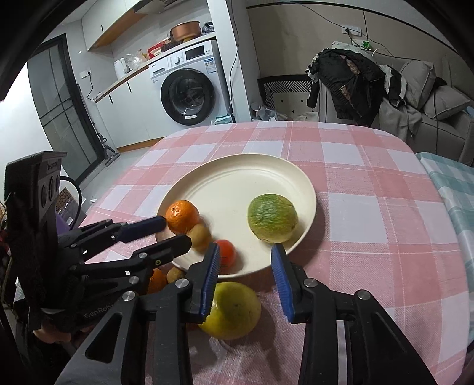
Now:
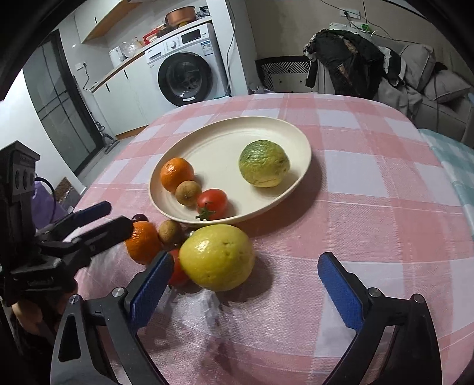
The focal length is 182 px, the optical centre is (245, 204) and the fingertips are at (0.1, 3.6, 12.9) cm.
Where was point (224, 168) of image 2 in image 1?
[231, 211]
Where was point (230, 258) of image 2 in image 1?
[241, 317]
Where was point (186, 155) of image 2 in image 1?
[191, 192]
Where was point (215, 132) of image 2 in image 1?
[220, 168]
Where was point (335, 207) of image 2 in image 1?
[336, 257]
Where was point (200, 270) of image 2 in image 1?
[214, 326]
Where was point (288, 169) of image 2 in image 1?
[295, 225]
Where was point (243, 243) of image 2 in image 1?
[251, 303]
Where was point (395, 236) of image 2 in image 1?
[390, 283]
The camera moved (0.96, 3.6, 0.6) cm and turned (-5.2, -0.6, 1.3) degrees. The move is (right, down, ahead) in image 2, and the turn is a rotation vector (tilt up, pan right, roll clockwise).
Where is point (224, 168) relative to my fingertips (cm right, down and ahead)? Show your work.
Same point in image 1: (231, 211)
Lens distortion: small
With the camera's turn undone = (231, 211) rotated by (5.2, 0.6, -1.3) degrees = (233, 195)
Disparity in y = 195 - 168 = 27 px
Pixels from centre = 195 - 204 = -9 px
Depth = (focal length * move down - pixels from centre * move ahead) / disparity = (182 * 3.6 - (-9) * 0.6) / 27 = (655.2 - (-5.4)) / 27 = 660.6 / 27 = 24.5 cm
Right of the camera = (x - centre x) * depth / focal length = (224 - 245) * 24.5 / 182 = -2.8 cm
Down from the camera = (y - centre y) * depth / focal length = (168 - 204) * 24.5 / 182 = -4.8 cm
From the fingertips = (right, down, depth) - fingertips = (-2.8, -4.8, 24.5) - (0.1, 3.6, 12.9) = (-2.9, -8.4, 11.6) cm
Between the fingers? no
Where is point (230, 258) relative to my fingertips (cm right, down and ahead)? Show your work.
Same point in image 1: (241, 317)
Lens distortion: too large to triangulate
Depth ≈ 11.4 cm
Right of the camera = (x - centre x) * depth / focal length = (230 - 245) * 11.4 / 182 = -0.9 cm
Down from the camera = (y - centre y) * depth / focal length = (258 - 204) * 11.4 / 182 = 3.4 cm
From the fingertips = (right, down, depth) - fingertips = (-0.9, 3.4, 11.4) - (0.1, 3.6, 12.9) = (-1.0, -0.2, -1.5) cm
Between the fingers? yes
